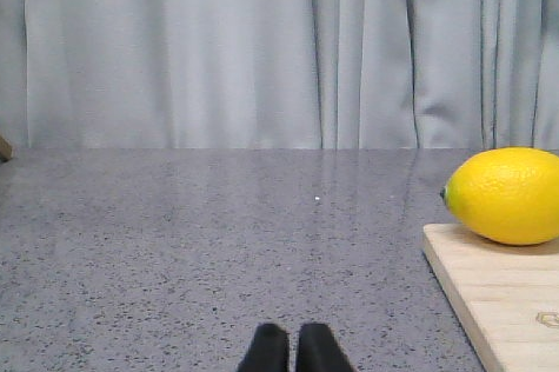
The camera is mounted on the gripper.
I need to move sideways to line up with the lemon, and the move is 14.4 centimeters right.
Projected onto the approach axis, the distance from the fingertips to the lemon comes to 24.4 centimeters.
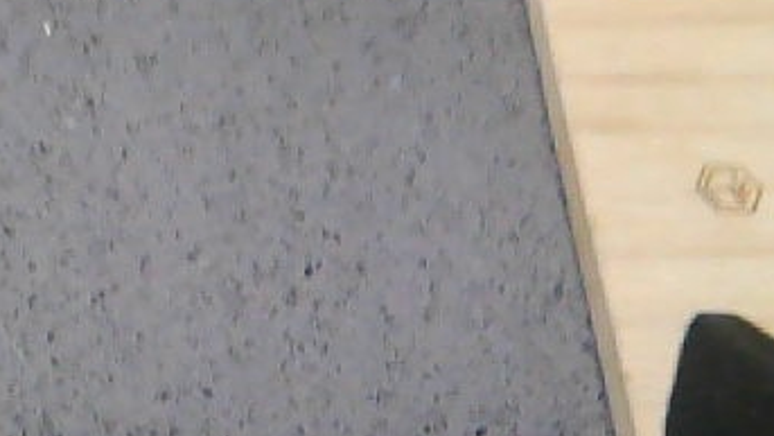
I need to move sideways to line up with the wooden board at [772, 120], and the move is 14.8 centimeters right.
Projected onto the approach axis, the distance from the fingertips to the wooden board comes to 19.8 centimeters.
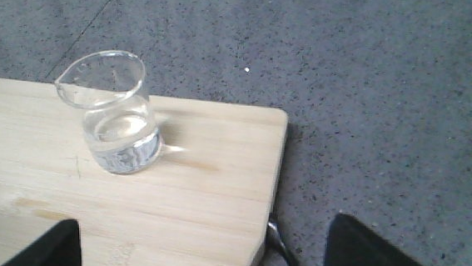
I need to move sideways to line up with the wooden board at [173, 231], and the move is 1.8 centimeters left.
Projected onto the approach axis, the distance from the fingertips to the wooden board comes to 9.1 centimeters.
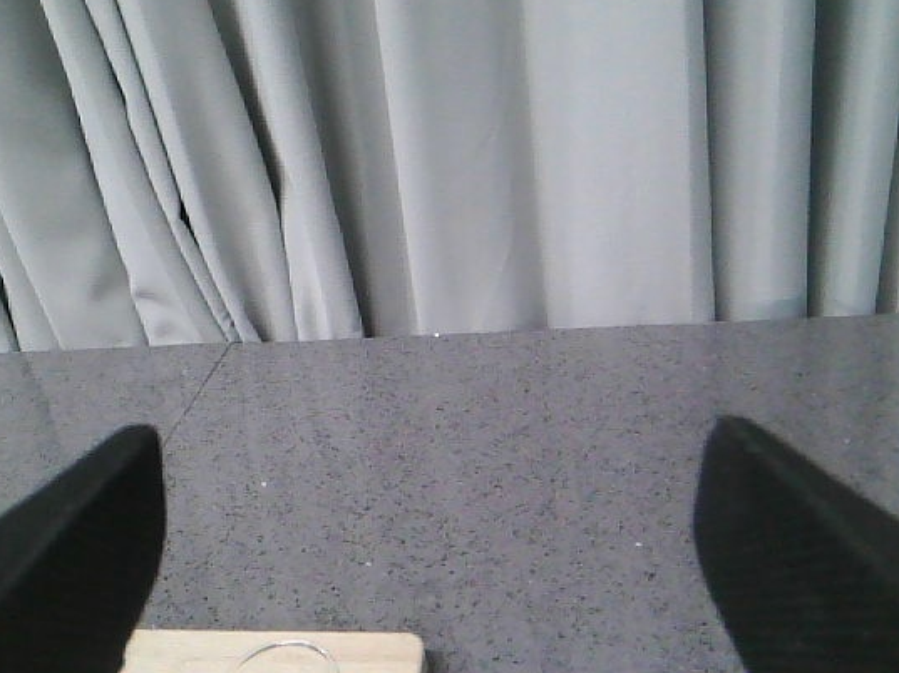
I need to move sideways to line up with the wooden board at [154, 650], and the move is 14.1 centimeters left.
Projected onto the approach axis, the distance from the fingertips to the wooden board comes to 22.2 centimeters.
